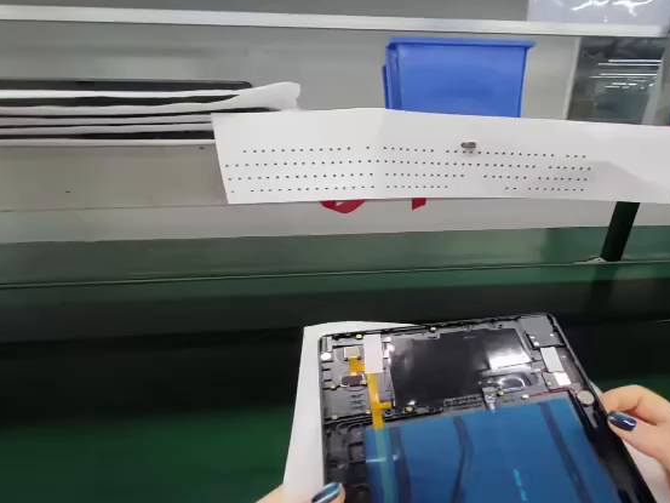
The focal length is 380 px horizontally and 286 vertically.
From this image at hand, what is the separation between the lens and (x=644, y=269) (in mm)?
951

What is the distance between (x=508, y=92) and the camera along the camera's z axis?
20.93 inches

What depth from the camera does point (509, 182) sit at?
23.5 centimetres

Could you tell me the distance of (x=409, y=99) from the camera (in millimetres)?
559

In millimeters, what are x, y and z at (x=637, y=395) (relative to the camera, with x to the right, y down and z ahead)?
(185, 119, 185)

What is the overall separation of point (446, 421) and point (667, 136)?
27.4 centimetres

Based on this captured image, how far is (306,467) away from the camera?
0.587 ft

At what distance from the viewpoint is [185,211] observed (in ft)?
1.590

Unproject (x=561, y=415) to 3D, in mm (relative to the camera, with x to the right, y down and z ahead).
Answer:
(125, 124, 178)

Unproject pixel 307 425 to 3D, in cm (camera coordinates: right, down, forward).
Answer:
(-1.3, 11.9, 19.6)

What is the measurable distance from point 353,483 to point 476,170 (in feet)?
0.789

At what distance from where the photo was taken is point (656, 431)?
14.4 centimetres

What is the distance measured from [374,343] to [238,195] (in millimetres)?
140

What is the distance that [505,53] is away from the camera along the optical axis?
0.515 metres

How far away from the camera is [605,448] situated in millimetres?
161
